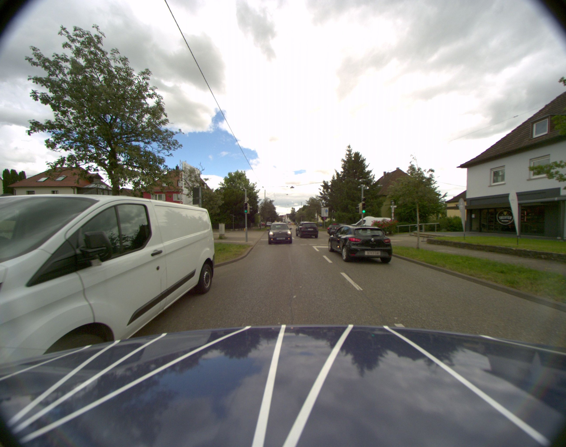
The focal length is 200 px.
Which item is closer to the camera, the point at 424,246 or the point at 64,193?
the point at 424,246

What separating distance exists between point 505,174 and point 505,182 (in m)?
0.56

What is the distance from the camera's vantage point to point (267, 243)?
16084 millimetres

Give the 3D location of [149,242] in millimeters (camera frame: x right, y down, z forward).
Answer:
(-1846, 235, 2736)

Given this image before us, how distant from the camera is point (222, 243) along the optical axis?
15.2 m

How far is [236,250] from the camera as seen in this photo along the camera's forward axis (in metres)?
11.6

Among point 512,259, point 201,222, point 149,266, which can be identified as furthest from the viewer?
point 512,259

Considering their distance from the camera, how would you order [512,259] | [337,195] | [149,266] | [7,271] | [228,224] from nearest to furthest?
[7,271], [149,266], [512,259], [228,224], [337,195]

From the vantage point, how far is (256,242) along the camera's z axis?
17132mm

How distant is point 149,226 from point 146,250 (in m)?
0.38

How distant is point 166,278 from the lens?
2962mm

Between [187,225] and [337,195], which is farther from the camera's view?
[337,195]

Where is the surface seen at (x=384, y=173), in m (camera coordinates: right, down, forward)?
(22.14, -11.62, 43.93)

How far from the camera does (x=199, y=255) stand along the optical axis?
421cm

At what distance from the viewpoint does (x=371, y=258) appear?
7.03 meters

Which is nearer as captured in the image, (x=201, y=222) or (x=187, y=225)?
(x=187, y=225)

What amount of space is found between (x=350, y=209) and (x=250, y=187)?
22882 mm

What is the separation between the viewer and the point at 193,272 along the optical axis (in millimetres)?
3917

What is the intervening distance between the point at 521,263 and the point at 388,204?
99.7ft

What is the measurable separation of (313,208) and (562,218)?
29.2m

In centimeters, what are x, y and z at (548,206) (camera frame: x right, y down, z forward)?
(1727, -124, 1299)

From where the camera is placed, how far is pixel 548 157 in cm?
1314

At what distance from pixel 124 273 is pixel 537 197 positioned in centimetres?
2239
